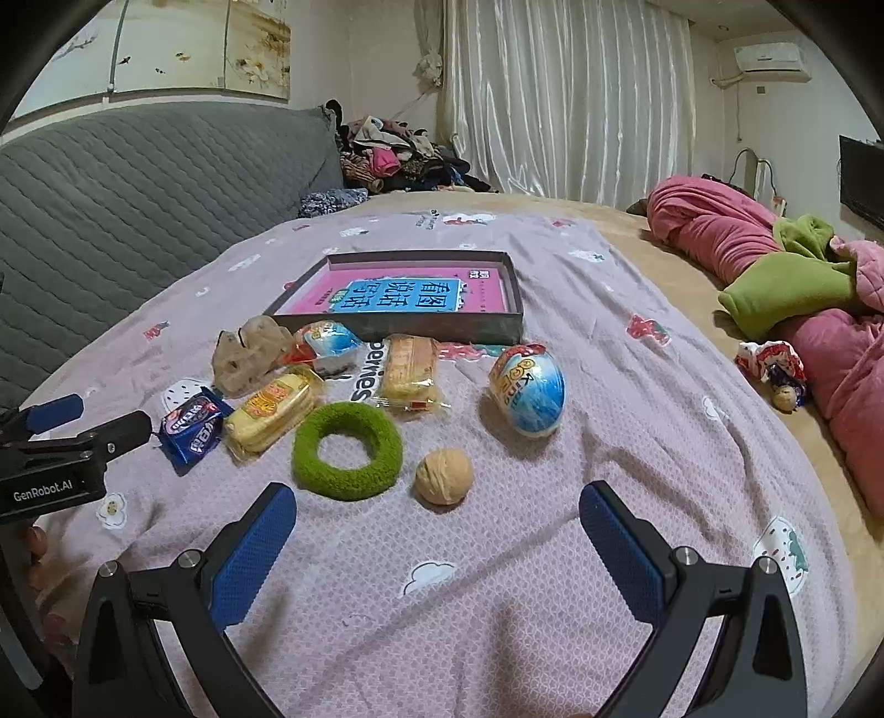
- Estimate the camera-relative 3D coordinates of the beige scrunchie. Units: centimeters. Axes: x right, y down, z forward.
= (-17.9, -3.0, 28.6)
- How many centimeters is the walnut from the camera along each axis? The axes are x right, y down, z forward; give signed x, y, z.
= (0.4, 4.8, 17.9)
